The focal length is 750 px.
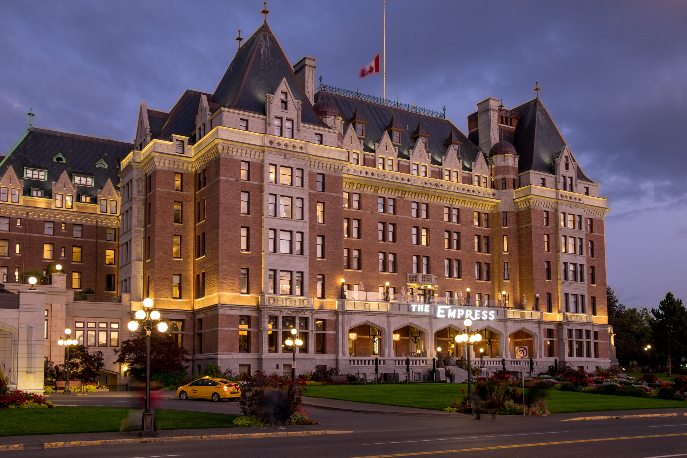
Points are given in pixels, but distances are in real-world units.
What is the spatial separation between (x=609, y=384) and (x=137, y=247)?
137 feet

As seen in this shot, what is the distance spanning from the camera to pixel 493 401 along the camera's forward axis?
35.3m

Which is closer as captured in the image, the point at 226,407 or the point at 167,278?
the point at 226,407

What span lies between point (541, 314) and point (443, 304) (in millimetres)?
12316

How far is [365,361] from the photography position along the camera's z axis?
6481 centimetres

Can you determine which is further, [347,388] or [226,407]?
[347,388]

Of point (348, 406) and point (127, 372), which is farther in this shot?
point (127, 372)

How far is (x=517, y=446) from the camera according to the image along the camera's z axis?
828 inches

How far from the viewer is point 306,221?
6519 cm

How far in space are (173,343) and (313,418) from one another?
1091 inches

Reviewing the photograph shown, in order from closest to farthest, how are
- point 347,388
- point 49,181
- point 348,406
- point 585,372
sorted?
point 348,406, point 347,388, point 585,372, point 49,181

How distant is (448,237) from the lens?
79.5 metres

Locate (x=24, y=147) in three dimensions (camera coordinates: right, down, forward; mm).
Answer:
(-33461, -8542, 78875)

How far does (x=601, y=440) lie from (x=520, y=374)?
4691 centimetres

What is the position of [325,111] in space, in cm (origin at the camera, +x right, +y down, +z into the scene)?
(-168, -1117, 7138)

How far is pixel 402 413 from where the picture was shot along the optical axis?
3453 cm

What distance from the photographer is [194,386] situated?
43969 millimetres

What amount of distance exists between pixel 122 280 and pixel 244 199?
1600cm

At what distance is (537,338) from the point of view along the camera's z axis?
77.5m

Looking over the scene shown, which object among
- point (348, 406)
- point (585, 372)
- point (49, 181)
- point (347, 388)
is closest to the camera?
point (348, 406)

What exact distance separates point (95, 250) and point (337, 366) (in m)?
29.9

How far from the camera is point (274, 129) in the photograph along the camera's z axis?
65.1m

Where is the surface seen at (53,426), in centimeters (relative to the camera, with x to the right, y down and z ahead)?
(-985, 672, 2558)
